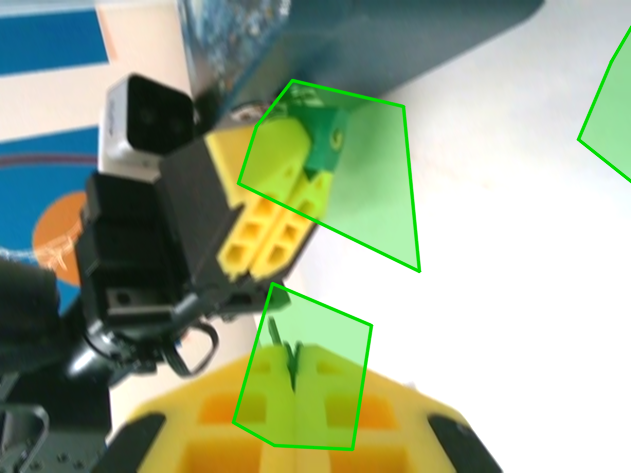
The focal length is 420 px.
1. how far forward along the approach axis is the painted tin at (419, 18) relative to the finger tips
Roughly 4.9 centimeters
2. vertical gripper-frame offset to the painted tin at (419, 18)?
Up 7.1 centimeters
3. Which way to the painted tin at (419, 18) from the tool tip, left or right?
Right
